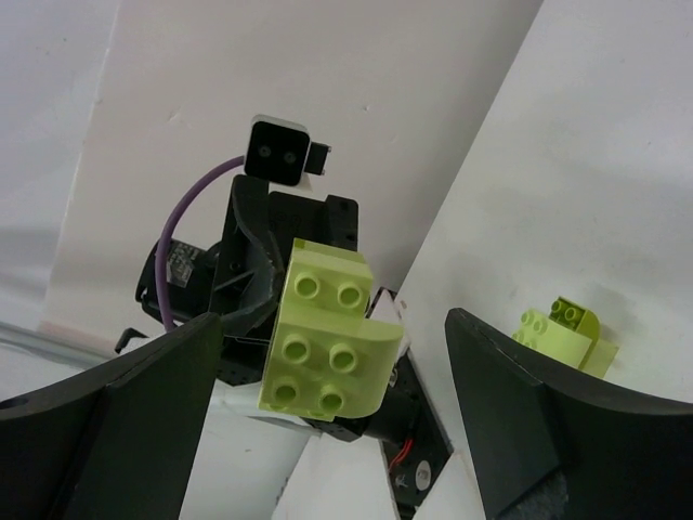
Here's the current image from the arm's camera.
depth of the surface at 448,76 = 68.8 cm
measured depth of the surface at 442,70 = 68.4 cm
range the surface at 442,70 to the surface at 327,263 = 62.8 cm
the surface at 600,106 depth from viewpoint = 39.9 cm
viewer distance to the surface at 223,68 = 63.4 cm
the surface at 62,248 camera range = 68.3 cm
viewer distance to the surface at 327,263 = 16.1 cm
